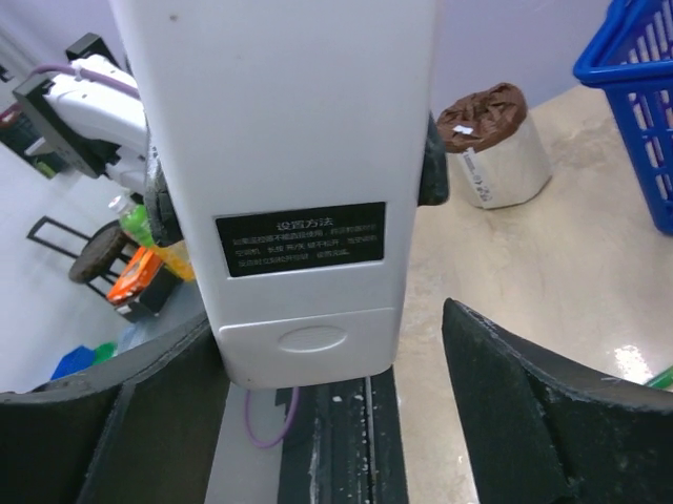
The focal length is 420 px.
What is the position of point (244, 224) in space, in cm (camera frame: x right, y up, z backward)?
(-2.1, 0.7, -8.7)

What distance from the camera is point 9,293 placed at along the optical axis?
6.637 ft

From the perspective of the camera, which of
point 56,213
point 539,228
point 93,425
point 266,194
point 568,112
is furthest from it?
point 56,213

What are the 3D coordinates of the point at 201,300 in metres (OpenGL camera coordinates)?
(-0.280, -0.083, -0.807)

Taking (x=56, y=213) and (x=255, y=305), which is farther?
(x=56, y=213)

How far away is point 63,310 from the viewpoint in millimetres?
2206

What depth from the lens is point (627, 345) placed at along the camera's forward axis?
14.14 inches

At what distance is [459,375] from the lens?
0.13m

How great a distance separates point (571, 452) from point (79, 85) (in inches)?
16.70

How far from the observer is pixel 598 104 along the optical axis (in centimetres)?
56.8

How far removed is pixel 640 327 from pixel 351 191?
0.39 metres

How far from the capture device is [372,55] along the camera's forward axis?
0.07 m

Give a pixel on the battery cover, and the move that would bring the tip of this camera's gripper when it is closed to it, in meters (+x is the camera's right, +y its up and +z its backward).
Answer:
(308, 338), offset (-0.009, -0.004, 0.034)

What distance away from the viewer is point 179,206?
0.275ft

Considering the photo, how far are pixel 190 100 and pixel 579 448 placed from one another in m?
0.08

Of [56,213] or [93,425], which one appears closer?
[93,425]

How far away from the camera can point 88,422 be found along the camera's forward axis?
6.1 cm

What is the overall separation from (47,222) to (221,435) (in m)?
2.33
